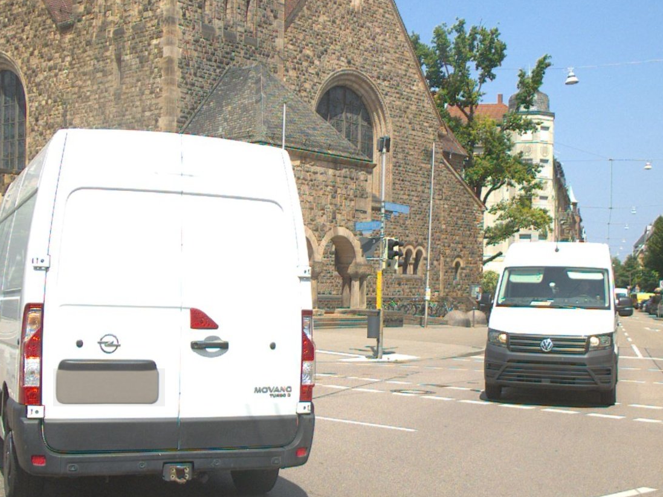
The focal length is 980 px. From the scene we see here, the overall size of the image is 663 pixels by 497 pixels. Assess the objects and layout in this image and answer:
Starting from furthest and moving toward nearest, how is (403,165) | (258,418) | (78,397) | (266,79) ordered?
(403,165) > (266,79) > (258,418) > (78,397)

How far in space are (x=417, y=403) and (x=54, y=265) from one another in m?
9.02

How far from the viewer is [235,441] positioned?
6.13 metres

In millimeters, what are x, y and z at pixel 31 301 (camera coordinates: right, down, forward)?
(-1835, 310, 5885)

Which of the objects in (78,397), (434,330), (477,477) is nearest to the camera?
(78,397)

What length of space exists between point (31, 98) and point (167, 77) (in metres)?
10.0

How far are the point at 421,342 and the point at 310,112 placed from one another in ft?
47.5

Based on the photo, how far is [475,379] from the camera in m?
18.9

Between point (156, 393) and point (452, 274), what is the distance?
56893 mm

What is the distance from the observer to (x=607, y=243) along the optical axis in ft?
55.3

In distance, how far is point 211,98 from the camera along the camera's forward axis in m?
42.5

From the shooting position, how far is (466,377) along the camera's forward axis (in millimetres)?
19747

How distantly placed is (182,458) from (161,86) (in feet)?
120

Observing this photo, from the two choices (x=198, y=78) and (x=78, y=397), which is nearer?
(x=78, y=397)

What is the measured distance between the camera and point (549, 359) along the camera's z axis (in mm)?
15172

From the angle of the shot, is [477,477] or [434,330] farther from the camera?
[434,330]

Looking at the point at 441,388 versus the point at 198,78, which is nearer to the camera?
the point at 441,388

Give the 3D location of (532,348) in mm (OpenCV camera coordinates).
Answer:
(3093, 1468, 15147)

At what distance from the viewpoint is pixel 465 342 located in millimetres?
31639

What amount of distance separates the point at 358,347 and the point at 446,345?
2826mm

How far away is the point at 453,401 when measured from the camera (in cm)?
1465

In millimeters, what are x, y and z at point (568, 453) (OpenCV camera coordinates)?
(2392, 1974, 9902)

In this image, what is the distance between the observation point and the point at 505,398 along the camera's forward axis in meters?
15.2
